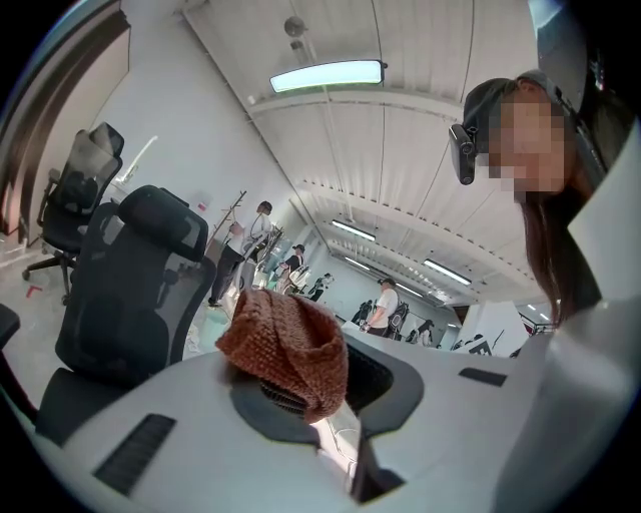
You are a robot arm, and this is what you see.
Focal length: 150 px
Find the distance between the spot at pixel 389,134 and the camera.
A) 0.27 m
B) 1.45 m
C) 0.83 m
D) 0.47 m
B)
In this picture, how far from the camera is the spot at pixel 388,159?
A) 3.61 m
B) 1.81 m
B)
How far from the camera would you say the spot at pixel 298,124 is?
A) 0.93 m
B) 0.44 m
C) 1.95 m
D) 4.08 m
C)
Tell me the distance from the camera to the spot at pixel 412,167.
A) 0.48 m
B) 1.11 m
C) 1.69 m
D) 0.73 m
C)
What's nearer the camera in this picture, the spot at pixel 235,198 or the spot at pixel 369,146?
A) the spot at pixel 235,198
B) the spot at pixel 369,146
B)
Please estimate how far the spot at pixel 369,146 lies from the spot at pixel 412,167.
A) 1.30 m
B) 0.65 m
B)
Quick sanity check: the spot at pixel 299,183 more than 2 m out from the camera?
A) No
B) Yes
B)
Between the spot at pixel 298,124 and the spot at pixel 299,183, how far is it?
A) 1.63 m
B) 2.46 m
C) 1.09 m
D) 0.72 m
A)
